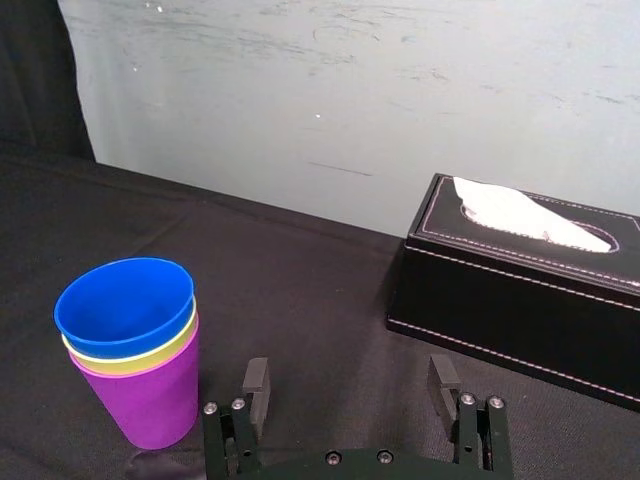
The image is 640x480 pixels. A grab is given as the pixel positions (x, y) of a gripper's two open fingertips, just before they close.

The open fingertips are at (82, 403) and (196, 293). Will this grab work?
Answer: Yes

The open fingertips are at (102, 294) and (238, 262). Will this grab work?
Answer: No

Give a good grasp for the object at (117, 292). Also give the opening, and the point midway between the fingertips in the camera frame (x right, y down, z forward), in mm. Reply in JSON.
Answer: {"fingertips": [[46, 364], [215, 311]], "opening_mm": 85, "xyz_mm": [-99, 48, 210]}

